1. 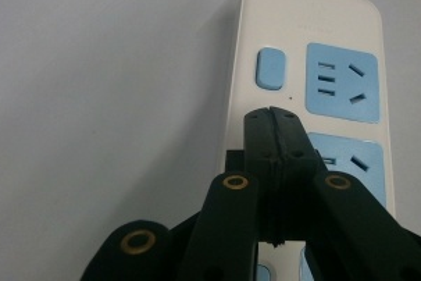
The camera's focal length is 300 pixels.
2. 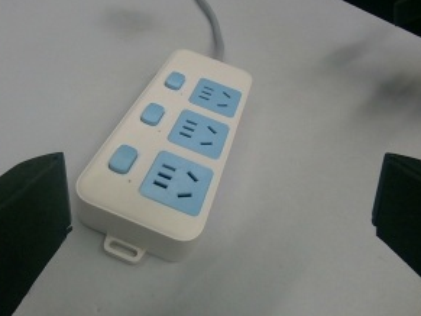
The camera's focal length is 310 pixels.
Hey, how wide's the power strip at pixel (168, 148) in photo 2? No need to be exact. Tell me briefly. The true width of the power strip at pixel (168, 148) in photo 2 is 70 mm.
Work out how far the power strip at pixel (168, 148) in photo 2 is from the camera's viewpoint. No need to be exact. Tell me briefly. The power strip at pixel (168, 148) in photo 2 sits 187 mm from the camera.
